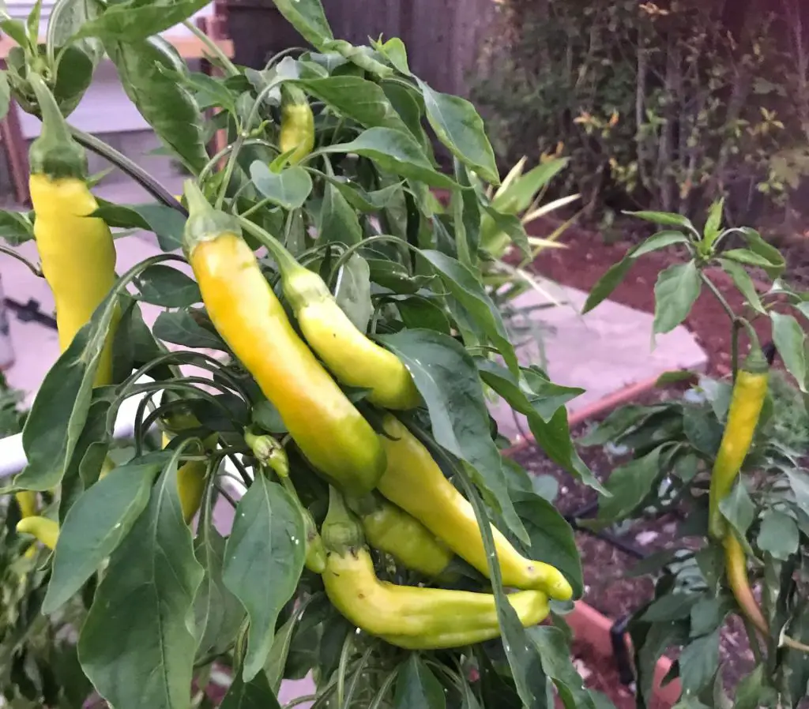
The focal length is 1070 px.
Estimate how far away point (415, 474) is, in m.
0.46
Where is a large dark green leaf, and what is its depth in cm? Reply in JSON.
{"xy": [457, 409], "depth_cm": 42.2}
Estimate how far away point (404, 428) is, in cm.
45.2
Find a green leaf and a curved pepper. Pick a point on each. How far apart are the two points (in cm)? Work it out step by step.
Green leaf: at (146, 610), depth ≈ 40.6 cm
Curved pepper: at (69, 229), depth ≈ 44.6 cm
Difference in the image plane ≈ 15.6 cm
Depth difference = 44.6 − 40.6 = 4.0 cm
Distance = √(difference in the image plane² + depth difference²) = √(15.6² + 4.0²) = 16.1 cm
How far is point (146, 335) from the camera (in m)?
0.50
